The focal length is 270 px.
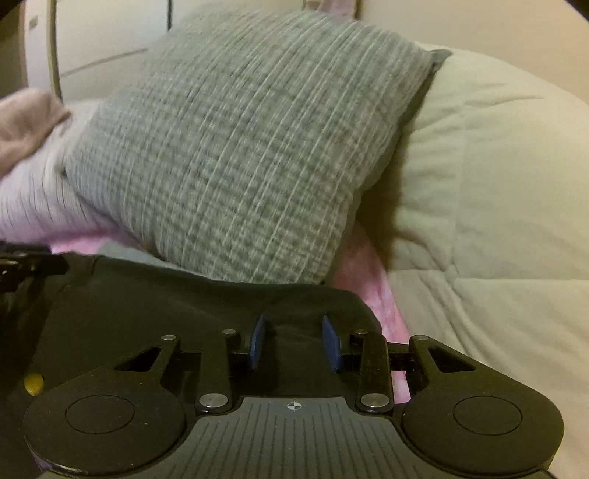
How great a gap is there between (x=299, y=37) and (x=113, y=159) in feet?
0.793

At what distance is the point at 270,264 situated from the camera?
21.8cm

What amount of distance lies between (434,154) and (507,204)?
9.1cm

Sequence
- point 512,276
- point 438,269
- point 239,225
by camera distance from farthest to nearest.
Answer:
1. point 239,225
2. point 438,269
3. point 512,276

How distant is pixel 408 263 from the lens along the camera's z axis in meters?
0.242

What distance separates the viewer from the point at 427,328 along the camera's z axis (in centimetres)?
20.2

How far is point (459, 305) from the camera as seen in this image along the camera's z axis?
172mm

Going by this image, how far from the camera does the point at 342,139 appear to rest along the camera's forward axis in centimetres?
24.0

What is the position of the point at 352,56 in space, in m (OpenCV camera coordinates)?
(0.062, -0.214, 0.236)

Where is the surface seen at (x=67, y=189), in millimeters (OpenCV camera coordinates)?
(-339, -98, 296)

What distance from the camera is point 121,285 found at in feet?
0.537

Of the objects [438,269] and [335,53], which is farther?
[335,53]

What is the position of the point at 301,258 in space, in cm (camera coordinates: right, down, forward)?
(0.5, 0.3, 22.5)

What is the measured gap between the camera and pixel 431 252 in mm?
207

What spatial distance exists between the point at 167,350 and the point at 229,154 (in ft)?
0.637

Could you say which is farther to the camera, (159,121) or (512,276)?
(159,121)

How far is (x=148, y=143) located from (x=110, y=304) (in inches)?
6.57

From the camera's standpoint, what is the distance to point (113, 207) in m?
0.237

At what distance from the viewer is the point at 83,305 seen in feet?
0.482

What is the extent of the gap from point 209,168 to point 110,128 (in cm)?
15.5

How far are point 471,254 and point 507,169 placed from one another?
0.242 ft

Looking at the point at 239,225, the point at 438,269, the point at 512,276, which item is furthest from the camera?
the point at 239,225
